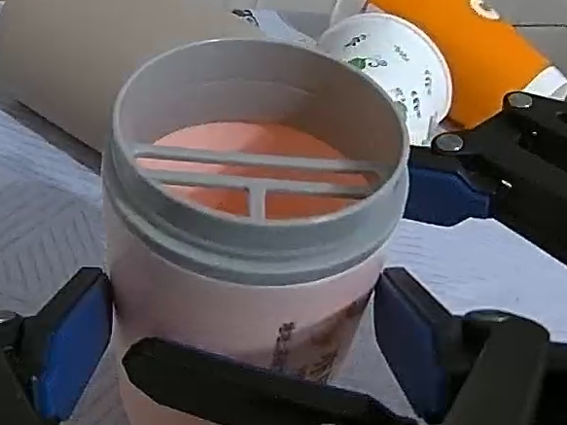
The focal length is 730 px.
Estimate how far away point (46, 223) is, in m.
0.261
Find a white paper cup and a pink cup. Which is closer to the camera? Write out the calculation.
White paper cup: pixel (392, 53), depth ≈ 32.8 cm
Pink cup: pixel (252, 162), depth ≈ 14.0 cm
Depths: 14.0 < 32.8
Answer: pink cup
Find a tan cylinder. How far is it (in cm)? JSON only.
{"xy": [84, 17], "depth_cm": 26.9}
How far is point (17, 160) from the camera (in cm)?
28.4
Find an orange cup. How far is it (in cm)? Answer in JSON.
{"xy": [489, 56], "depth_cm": 38.6}
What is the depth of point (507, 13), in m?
0.987
